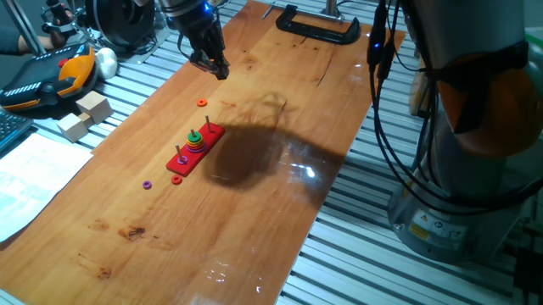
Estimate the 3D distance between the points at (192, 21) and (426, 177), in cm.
51.0
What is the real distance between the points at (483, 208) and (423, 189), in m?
0.10
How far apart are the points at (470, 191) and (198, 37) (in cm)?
56.3
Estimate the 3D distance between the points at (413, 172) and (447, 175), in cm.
6.8
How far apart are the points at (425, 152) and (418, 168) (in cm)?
3.2
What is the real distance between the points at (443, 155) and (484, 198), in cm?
9.7
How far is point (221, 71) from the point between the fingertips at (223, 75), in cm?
2.6
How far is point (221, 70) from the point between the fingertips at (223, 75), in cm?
2.8
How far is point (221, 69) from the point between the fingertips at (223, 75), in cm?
3.0
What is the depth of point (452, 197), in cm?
66.7
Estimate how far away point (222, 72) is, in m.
0.83
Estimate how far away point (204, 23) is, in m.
0.73
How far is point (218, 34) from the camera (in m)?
0.82
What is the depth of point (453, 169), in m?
0.67
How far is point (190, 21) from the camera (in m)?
0.72
